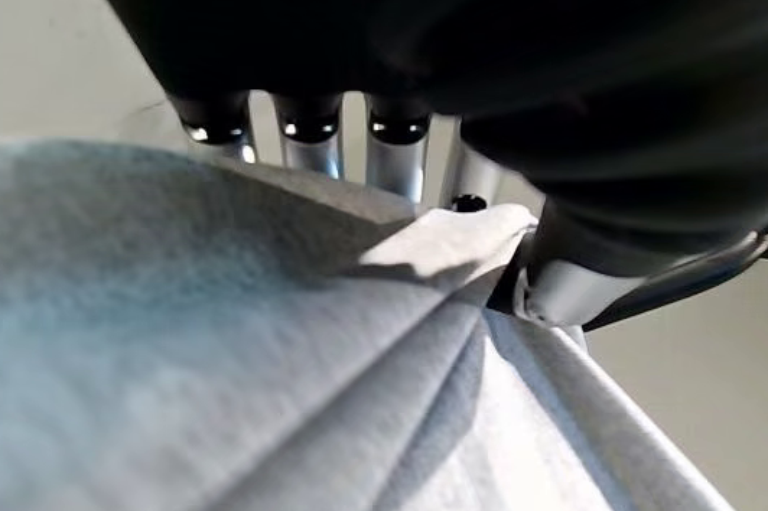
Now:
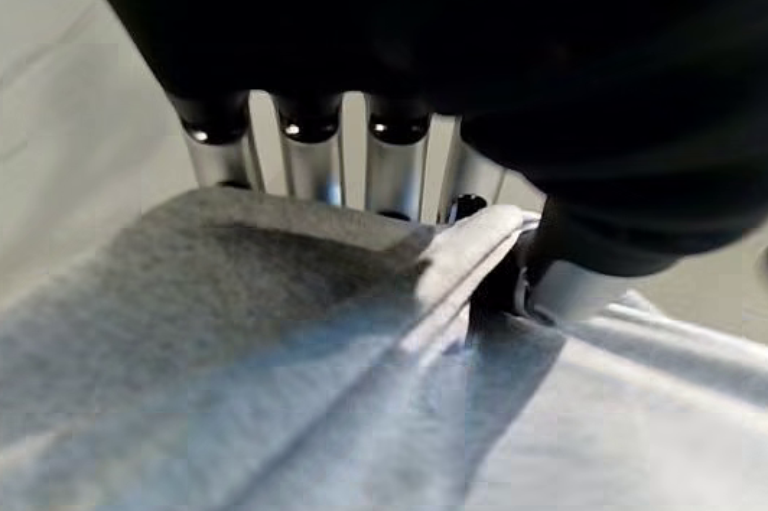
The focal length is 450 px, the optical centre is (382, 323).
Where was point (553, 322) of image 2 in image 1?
on the gripper
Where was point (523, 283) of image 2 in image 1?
on the gripper
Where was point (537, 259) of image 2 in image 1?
on the gripper
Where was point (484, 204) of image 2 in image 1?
on the gripper
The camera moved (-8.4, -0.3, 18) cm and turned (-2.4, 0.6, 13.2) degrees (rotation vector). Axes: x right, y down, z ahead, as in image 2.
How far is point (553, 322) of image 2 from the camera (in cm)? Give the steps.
Match in image 1: it moves with the camera, so can't triangulate
Estimated depth: about 9.2 cm
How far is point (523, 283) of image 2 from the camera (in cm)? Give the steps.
Match in image 1: it moves with the camera, so can't triangulate
Estimated depth: about 8.8 cm
